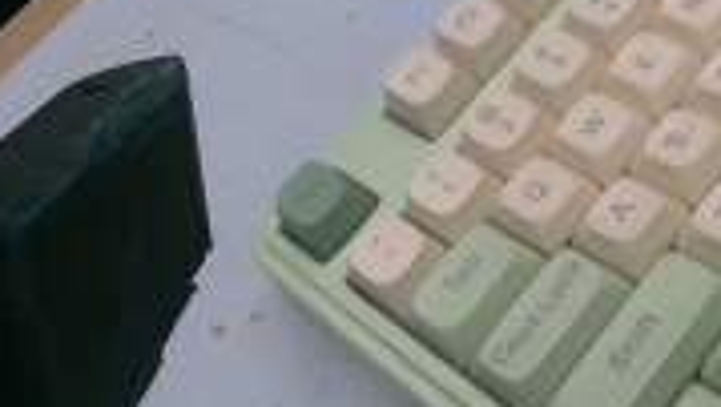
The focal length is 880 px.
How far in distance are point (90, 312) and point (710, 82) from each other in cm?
13.3

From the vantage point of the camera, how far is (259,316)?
24.5cm

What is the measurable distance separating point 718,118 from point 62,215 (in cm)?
13.3

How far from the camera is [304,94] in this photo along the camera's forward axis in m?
0.295

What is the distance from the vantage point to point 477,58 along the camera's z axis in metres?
0.205

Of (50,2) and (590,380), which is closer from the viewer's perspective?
(590,380)

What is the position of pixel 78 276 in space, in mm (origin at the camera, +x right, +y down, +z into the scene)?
(-24, 6, 81)

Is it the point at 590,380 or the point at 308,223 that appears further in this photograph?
the point at 308,223

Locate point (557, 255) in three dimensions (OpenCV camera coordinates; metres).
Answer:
(0.038, 0.010, 0.166)

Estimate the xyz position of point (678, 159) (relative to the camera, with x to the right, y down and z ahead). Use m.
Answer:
(0.062, -0.009, 0.163)

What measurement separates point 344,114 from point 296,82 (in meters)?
0.032

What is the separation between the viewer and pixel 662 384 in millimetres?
143

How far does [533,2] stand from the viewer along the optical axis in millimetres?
207

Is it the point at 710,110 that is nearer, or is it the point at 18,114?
the point at 710,110

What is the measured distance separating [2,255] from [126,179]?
0.063 ft

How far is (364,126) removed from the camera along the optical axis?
8.65 inches

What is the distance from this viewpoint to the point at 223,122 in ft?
1.014

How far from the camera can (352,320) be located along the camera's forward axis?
0.191 m

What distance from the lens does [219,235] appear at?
275 millimetres

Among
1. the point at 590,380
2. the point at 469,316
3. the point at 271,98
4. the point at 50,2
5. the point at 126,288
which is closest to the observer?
the point at 126,288

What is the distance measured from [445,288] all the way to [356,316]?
2.4cm

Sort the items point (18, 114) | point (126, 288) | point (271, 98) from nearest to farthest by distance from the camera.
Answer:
point (126, 288) → point (271, 98) → point (18, 114)

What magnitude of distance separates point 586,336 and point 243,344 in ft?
0.367
